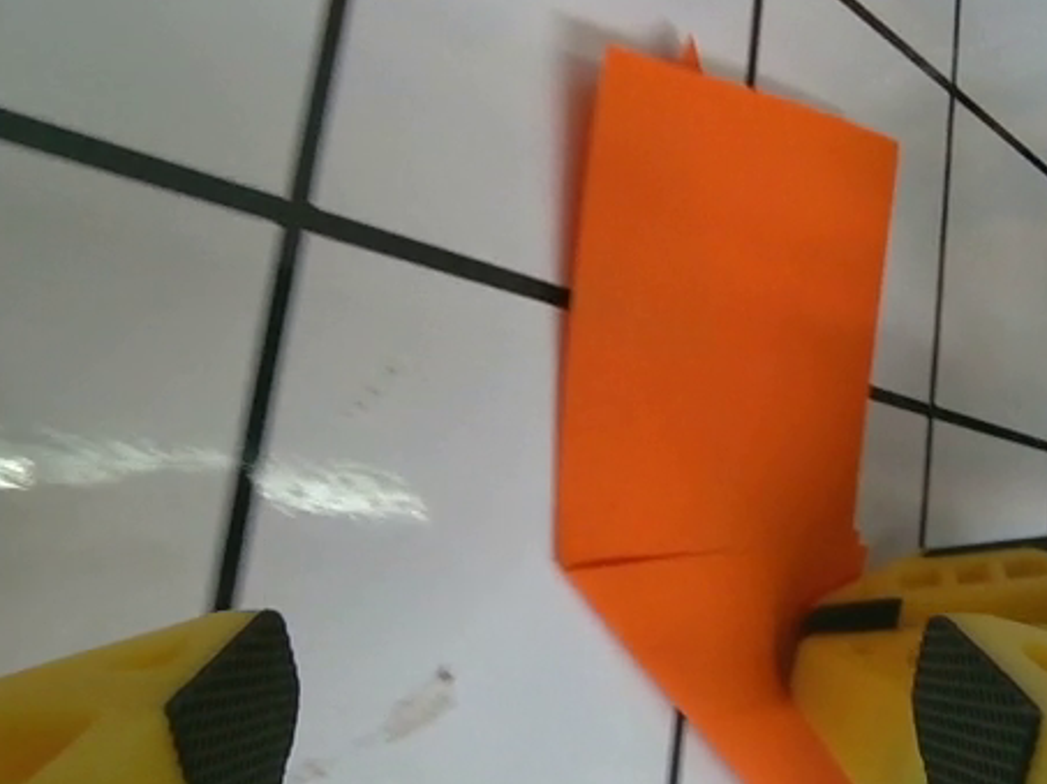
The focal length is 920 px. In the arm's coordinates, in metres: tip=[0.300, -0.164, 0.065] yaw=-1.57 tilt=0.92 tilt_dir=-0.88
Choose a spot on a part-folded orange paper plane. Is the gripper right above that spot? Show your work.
Part-folded orange paper plane: pixel (731, 223)
Going straight down, the gripper lands at: (328, 576)
Error right in the image ≈ 0.089 m
Error up in the image ≈ 0.063 m
Image right, in the arm's axes = (cos(yaw), sin(yaw)) = (cos(-1.57), sin(-1.57)) = (0.001, -1.000)
Image up, in the arm's axes = (-sin(yaw), cos(yaw)) = (1.000, 0.001)
Move = error right × image right + error up × image up = 0.089 × (0.001, -1.000) + 0.063 × (1.000, 0.001) = (0.063, -0.089) m
Target = tip + move = (0.300, -0.164) + (0.063, -0.089) = (0.363, -0.253) m
Distance to move = √(0.063² + (-0.089)²) = 0.109 m
Lined up (within 0.02 m)? 0.109 ≥ 0.02, so no
